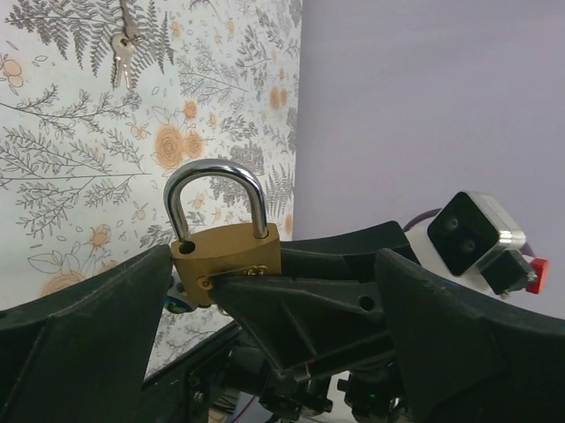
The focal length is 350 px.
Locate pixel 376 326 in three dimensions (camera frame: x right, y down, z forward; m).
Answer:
(0.055, 0.061, 0.187)

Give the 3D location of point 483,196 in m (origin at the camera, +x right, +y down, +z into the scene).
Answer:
(0.127, -0.011, 0.210)

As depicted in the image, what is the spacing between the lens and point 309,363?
0.202 meters

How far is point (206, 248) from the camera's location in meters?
0.151

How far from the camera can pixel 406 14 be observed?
0.632m

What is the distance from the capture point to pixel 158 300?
136mm

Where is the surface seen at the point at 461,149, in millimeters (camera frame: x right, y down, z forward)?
(331, -117, 613)

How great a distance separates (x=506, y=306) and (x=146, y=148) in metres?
0.314

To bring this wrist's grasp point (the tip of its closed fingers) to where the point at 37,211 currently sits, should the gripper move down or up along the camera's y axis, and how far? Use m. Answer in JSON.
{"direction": "up", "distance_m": 0.020}

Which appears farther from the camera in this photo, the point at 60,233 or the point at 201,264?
the point at 60,233

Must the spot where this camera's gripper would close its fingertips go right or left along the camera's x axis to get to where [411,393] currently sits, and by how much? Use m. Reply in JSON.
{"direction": "right", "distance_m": 0.045}

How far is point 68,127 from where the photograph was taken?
0.255 m

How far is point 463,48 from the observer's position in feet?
1.972

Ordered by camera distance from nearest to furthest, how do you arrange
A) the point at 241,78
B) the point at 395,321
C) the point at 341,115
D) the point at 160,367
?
the point at 395,321
the point at 160,367
the point at 241,78
the point at 341,115

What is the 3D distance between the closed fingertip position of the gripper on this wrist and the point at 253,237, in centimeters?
1.2

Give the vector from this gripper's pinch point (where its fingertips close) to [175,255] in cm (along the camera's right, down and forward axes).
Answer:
(-4.2, -0.1, -0.1)

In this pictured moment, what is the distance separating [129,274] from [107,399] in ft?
0.117

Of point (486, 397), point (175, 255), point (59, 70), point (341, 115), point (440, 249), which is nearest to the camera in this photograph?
point (486, 397)

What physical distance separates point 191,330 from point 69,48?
31.2 centimetres

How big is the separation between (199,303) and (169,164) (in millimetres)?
230

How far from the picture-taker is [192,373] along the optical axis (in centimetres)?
41.1

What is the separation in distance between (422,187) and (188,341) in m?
0.486

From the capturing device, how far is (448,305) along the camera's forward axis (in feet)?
0.281

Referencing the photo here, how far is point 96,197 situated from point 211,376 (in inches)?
11.24

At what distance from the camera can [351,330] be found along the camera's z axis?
0.189 meters

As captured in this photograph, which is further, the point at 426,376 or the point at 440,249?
the point at 440,249

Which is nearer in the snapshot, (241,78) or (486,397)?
(486,397)
